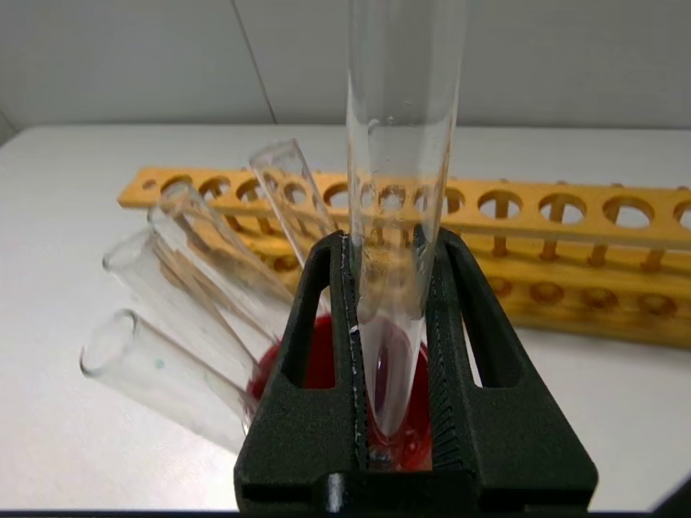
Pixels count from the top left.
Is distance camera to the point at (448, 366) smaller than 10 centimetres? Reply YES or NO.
YES.
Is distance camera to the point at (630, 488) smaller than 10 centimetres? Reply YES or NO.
NO.
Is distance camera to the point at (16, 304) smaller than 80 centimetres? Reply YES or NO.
YES.
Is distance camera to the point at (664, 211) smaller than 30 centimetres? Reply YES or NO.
YES.
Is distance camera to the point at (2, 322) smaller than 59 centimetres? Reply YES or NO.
YES.
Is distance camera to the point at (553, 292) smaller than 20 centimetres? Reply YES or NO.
NO.
